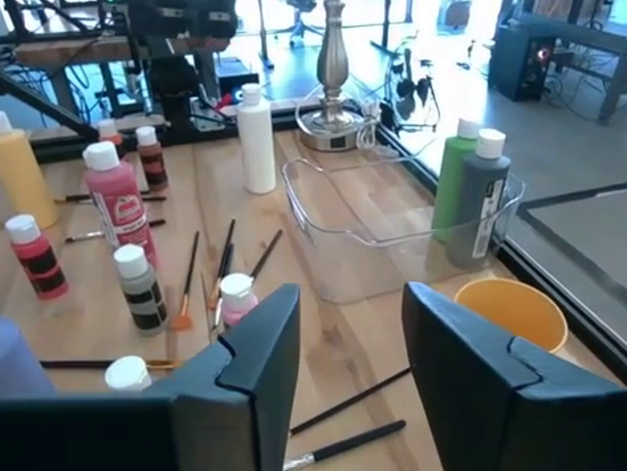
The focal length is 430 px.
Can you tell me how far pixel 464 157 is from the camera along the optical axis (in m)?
0.47

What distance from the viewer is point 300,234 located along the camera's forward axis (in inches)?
23.32

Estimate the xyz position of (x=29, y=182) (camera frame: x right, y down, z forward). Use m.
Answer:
(-0.381, -0.071, 0.580)

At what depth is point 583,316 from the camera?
440 mm

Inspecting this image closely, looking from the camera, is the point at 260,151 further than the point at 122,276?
Yes

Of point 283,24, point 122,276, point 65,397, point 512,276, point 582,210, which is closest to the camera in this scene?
point 65,397

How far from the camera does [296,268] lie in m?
0.53

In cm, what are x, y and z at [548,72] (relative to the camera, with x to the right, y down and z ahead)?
(184.0, -127.9, 331.6)

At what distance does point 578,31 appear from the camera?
301.7cm

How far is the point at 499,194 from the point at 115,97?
2574 mm

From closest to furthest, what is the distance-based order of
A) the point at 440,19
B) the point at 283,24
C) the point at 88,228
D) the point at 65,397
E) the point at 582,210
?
the point at 65,397
the point at 88,228
the point at 582,210
the point at 283,24
the point at 440,19

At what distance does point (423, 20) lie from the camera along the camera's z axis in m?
4.82

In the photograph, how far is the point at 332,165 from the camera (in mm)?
754

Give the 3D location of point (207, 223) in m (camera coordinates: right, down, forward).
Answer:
(-0.151, -0.017, 0.616)

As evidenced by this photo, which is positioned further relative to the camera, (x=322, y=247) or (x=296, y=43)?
(x=296, y=43)

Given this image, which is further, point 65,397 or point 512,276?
point 512,276

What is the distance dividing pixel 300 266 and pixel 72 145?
0.56 m

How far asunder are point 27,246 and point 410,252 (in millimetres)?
411

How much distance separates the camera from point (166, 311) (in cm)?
46.0

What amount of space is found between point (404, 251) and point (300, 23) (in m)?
4.64

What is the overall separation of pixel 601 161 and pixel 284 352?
303.6cm

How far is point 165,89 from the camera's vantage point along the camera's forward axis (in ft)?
2.52

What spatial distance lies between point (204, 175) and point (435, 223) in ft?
1.30
